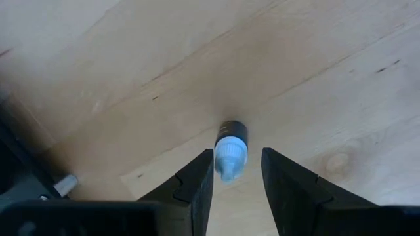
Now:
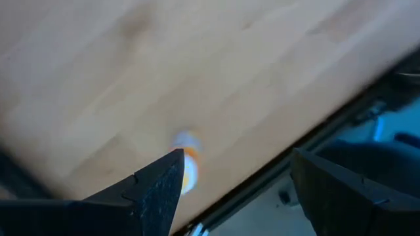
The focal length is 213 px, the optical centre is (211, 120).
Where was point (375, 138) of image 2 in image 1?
out of view
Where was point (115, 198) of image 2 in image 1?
on the gripper
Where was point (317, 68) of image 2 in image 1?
out of view
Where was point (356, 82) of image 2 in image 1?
out of view
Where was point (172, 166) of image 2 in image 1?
on the gripper
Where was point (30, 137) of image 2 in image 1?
out of view
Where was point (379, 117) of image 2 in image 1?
out of view
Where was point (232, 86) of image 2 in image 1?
out of view
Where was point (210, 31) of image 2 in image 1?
out of view
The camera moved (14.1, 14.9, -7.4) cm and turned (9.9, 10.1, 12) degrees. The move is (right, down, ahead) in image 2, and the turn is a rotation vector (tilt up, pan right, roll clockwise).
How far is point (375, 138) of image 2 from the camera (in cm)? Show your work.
Same point in image 1: out of view, so can't triangulate
Depth by eye ≈ 26.1 cm
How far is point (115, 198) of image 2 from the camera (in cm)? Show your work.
Same point in image 1: it moves with the camera, so can't triangulate
Depth by eye ≈ 5.9 cm
